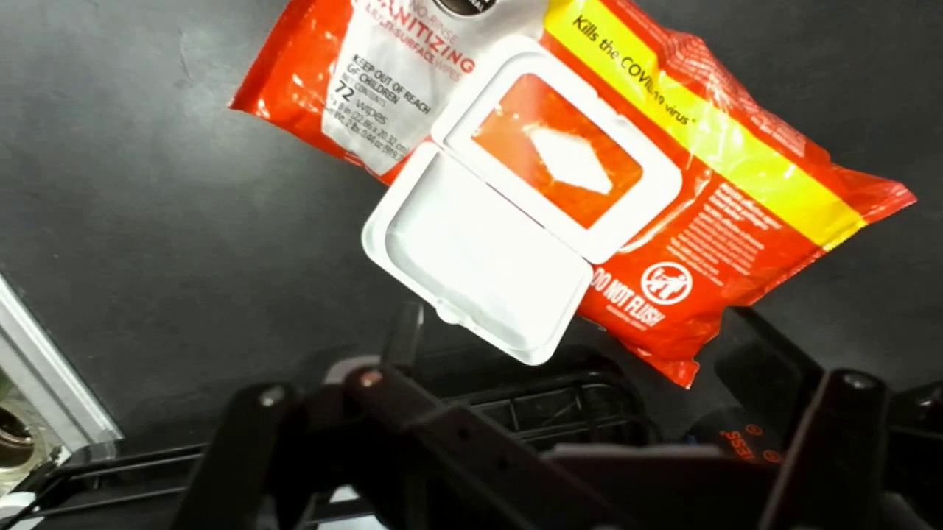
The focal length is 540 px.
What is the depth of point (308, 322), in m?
0.341
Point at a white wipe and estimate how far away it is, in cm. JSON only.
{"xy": [568, 153], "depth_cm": 25.3}
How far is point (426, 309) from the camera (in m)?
0.333
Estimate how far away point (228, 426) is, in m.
0.099
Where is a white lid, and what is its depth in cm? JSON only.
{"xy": [469, 236], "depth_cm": 25.5}
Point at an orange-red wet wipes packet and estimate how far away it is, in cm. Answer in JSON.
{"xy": [365, 63], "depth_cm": 23.3}
